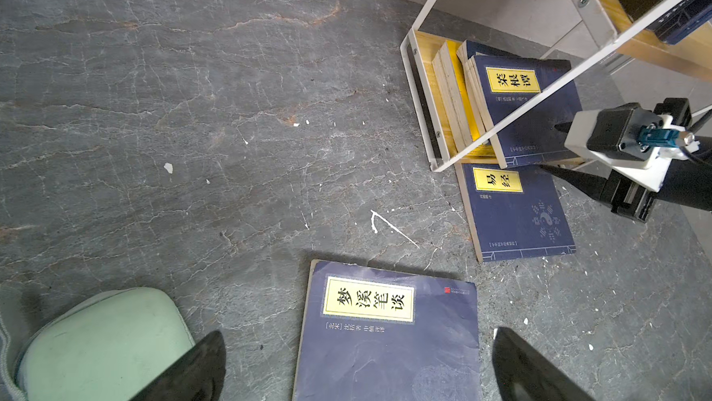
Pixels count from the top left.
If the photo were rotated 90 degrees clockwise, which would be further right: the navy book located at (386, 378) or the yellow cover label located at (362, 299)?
The yellow cover label
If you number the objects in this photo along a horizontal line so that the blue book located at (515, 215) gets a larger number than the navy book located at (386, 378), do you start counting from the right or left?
Left
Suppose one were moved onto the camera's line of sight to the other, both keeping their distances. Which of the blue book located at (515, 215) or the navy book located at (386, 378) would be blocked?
The blue book
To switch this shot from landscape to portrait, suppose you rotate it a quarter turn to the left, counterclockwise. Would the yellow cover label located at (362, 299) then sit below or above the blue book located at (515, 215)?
Below
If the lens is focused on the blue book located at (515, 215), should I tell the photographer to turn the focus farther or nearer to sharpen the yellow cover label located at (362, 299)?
Nearer
